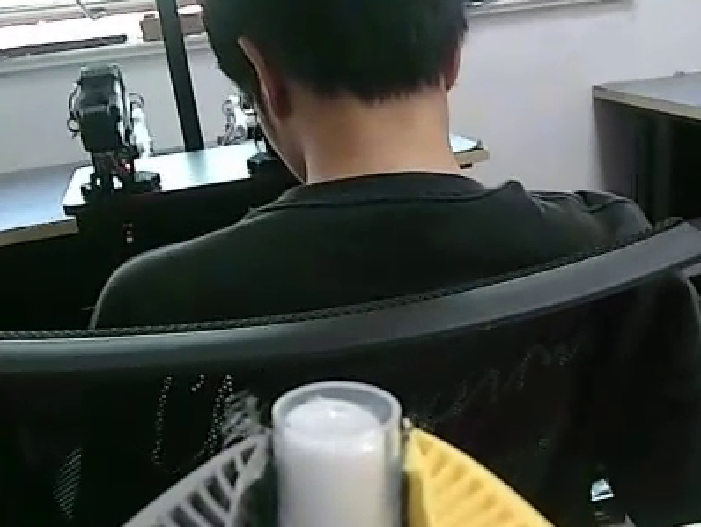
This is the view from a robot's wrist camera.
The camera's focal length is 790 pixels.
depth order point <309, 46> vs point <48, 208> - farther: point <48, 208>
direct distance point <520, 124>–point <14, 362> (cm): 190
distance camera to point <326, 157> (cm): 56
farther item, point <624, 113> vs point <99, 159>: point <624, 113>
